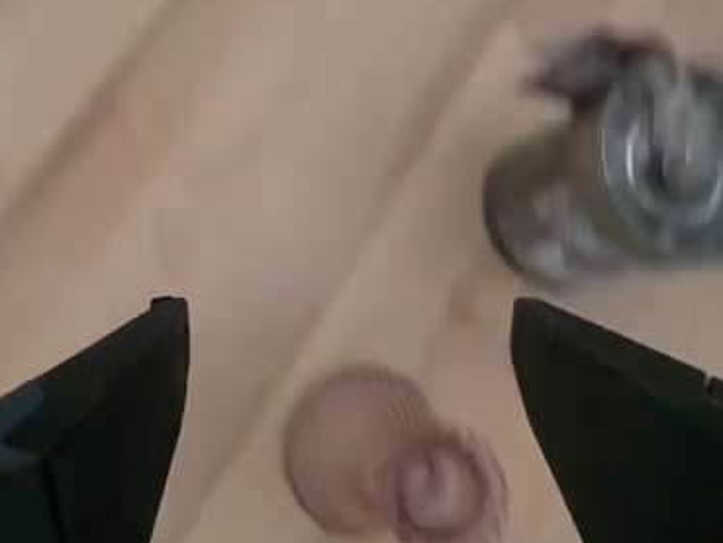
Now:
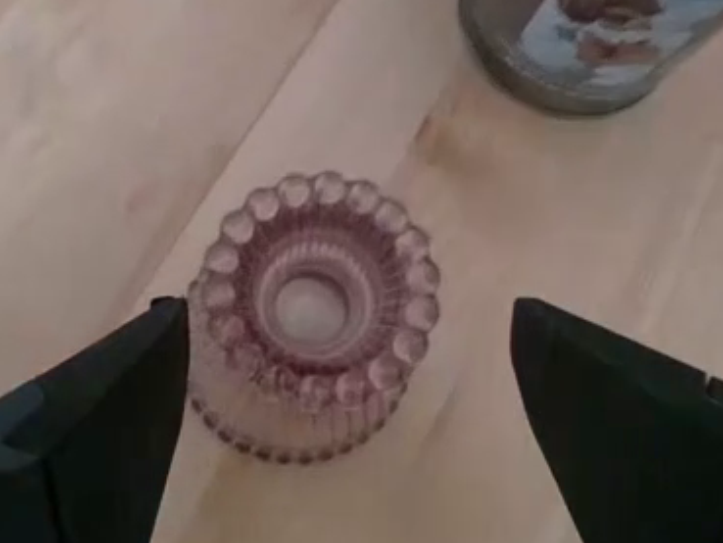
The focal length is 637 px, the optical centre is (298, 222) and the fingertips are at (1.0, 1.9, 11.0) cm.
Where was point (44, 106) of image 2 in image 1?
[180, 265]
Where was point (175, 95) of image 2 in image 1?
[278, 264]
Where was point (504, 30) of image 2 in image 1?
[519, 241]
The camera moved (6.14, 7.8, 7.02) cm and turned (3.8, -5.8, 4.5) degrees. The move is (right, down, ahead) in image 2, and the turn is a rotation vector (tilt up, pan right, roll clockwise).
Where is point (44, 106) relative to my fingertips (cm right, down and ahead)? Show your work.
Match in image 1: (180, 265)
Lens distortion: small
Without the rotation = (180, 265) rotated by (-3.8, 5.8, -4.5) degrees = (250, 313)
Shift in y = 313 - 106 = 207 px
Pixels from centre = 313 - 222 = 91 px
Depth = (focal length × move down - pixels from centre × move ahead) / shift = (637 × 7.8 - 91 × 7.02) / 207 = (4968.6 - 638.82) / 207 = 4329.78 / 207 = 20.9 cm
Right of the camera = (x - centre x) × depth / focal length = (44 - 298) × 20.9 / 637 = -8.3 cm
Down from the camera = (y - centre y) × depth / focal length = (106 - 222) × 20.9 / 637 = -3.8 cm
Offset = (right, down, depth) - fingertips = (-8.3, -3.8, 20.9) - (1.0, 1.9, 11.0) = (-9.3, -5.7, 9.9) cm
Would closing now pinch that exact spot? no
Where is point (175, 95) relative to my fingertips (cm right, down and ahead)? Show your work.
Match in image 1: (278, 264)
Lens distortion: small
Without the rotation = (278, 264) rotated by (-3.8, 5.8, -4.5) degrees = (348, 306)
Shift in y = 306 - 95 = 211 px
Pixels from centre = 306 - 222 = 84 px
Depth = (focal length × move down - pixels from centre × move ahead) / shift = (637 × 7.8 - 84 × 7.02) / 211 = (4968.6 - 589.68) / 211 = 4378.92 / 211 = 20.8 cm
Right of the camera = (x - centre x) × depth / focal length = (175 - 298) × 20.8 / 637 = -4.0 cm
Down from the camera = (y - centre y) × depth / focal length = (95 - 222) × 20.8 / 637 = -4.1 cm
Offset = (right, down, depth) - fingertips = (-4.0, -4.1, 20.8) - (1.0, 1.9, 11.0) = (-5.0, -6.0, 9.8) cm
Would closing now pinch that exact spot? no
